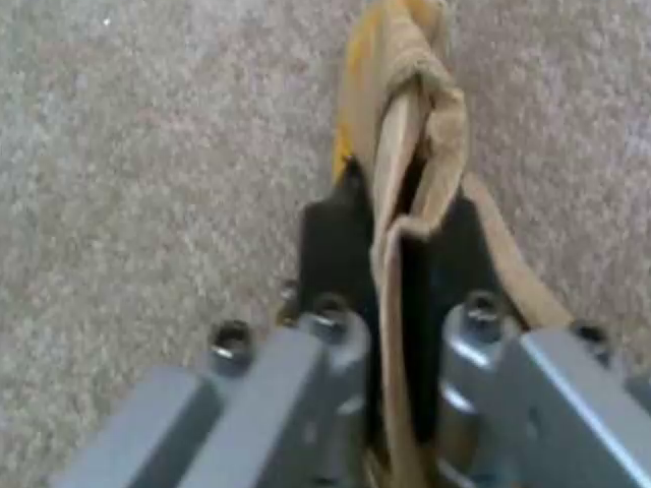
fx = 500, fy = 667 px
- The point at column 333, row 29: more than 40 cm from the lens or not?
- no
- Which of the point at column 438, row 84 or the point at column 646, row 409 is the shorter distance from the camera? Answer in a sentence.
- For the point at column 438, row 84 versus the point at column 646, row 409, closer to the camera is the point at column 646, row 409.
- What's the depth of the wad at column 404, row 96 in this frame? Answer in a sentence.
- The wad at column 404, row 96 has a depth from the camera of 11 cm.
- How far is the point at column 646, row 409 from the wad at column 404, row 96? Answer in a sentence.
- Going straight from the point at column 646, row 409 to the wad at column 404, row 96 covers 7 cm.
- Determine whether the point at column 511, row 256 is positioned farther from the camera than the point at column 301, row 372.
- yes
